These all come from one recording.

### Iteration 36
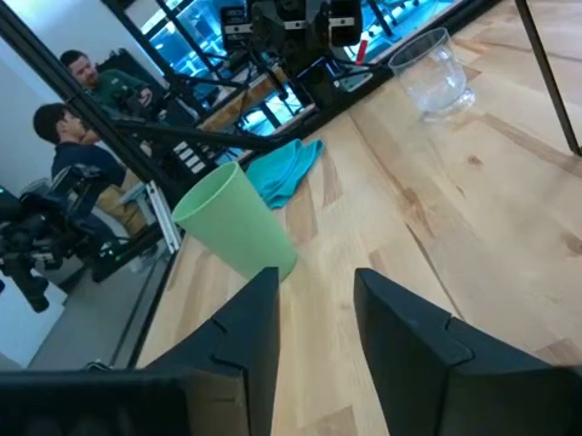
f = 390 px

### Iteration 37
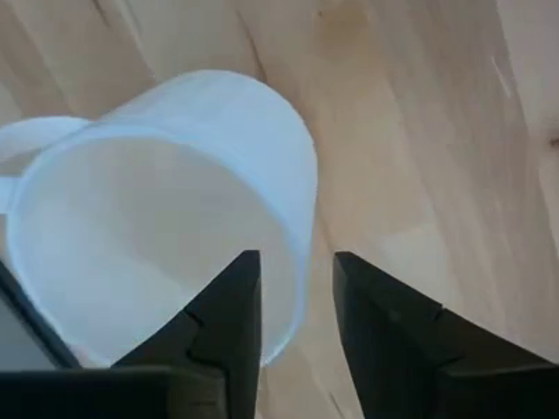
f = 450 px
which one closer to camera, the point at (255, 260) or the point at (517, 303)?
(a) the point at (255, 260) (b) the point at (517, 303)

a

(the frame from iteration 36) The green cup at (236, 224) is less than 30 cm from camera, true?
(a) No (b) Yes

a

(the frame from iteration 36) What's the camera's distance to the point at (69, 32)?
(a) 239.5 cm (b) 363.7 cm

b

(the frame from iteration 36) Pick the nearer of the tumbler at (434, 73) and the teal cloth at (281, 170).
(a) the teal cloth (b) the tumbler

b

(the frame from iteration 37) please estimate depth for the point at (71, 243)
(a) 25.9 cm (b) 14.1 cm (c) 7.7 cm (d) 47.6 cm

b

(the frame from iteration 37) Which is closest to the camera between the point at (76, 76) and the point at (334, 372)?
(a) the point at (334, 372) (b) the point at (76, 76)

b

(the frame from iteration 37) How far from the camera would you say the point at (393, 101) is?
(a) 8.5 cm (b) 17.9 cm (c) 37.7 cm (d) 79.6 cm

b

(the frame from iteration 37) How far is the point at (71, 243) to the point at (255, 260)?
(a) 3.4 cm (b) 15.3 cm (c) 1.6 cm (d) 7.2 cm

d

